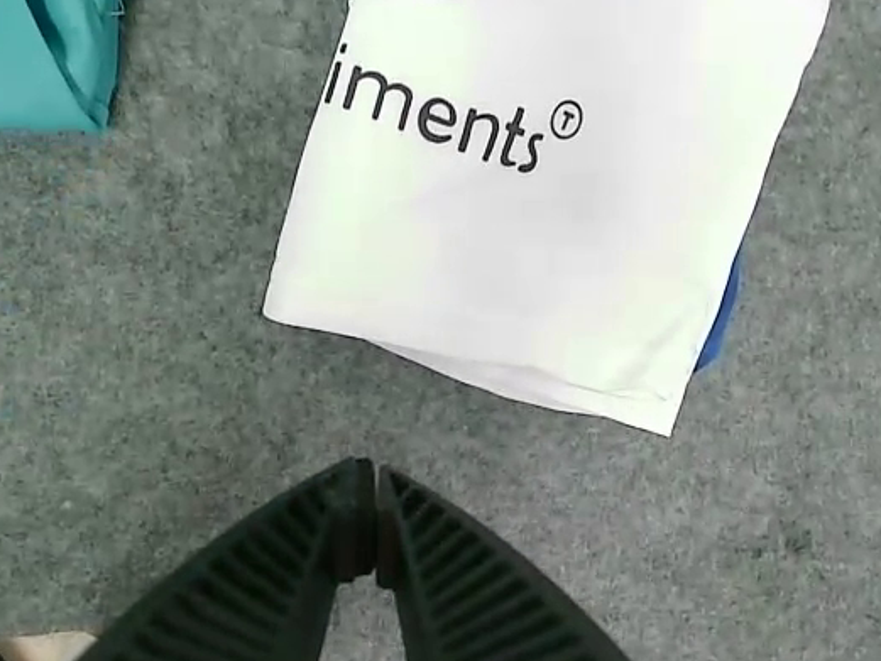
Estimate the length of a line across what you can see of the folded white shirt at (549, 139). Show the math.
Real size ~ 14.0 cm
Endpoints: (329, 71), (755, 204)
Size in the image = sqrt((755 - 329)**2 + (204 - 71)**2) = 446 px
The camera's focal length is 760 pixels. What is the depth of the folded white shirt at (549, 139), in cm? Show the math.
Depth = focal length * real size / size in the image = 760 * 14.0 / 446 = 23.9 cm
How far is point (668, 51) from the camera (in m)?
0.24
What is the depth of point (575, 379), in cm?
24.3
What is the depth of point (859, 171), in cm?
30.9
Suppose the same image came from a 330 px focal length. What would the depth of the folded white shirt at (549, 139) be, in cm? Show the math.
Depth = focal length * real size / size in the image = 330 * 14.0 / 446 = 10.4 cm
